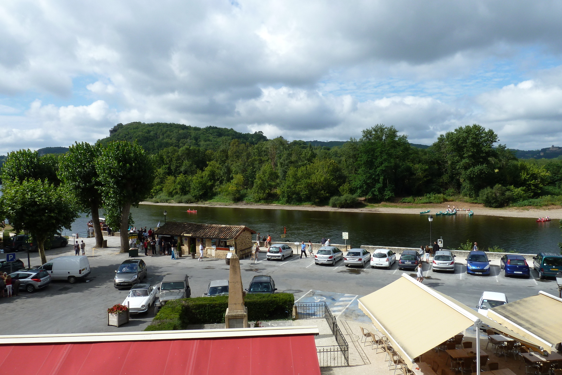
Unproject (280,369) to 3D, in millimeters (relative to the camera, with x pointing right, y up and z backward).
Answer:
(-3, -3442, -6746)

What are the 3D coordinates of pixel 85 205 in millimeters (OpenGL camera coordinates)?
(-18296, -1647, -33375)

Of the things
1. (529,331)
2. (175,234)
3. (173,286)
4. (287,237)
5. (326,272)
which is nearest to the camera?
(529,331)

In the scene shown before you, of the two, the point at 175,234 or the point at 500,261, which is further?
the point at 175,234

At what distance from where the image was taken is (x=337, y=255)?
27.7 meters

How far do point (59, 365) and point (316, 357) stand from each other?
193 inches

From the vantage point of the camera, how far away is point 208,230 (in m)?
31.4

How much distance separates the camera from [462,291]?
19.6 metres

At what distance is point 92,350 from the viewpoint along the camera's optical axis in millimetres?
7031

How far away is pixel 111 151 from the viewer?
102 ft

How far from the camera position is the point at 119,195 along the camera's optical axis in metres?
30.8

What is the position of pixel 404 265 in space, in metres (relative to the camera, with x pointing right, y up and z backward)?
(8.66, -5.48, -24.89)

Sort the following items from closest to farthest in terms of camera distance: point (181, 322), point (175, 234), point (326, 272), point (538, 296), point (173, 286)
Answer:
point (538, 296) < point (181, 322) < point (173, 286) < point (326, 272) < point (175, 234)

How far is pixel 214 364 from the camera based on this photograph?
6816 millimetres

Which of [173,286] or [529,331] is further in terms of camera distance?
[173,286]

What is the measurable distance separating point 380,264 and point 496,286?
23.4 ft

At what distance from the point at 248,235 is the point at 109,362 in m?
24.9

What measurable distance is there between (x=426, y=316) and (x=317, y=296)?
9266 millimetres

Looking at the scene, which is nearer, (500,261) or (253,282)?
(253,282)

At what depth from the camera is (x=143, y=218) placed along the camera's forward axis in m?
72.3

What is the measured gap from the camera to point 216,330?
7309 mm

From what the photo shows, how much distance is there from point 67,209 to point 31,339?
21.5 m

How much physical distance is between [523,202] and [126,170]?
78876 millimetres
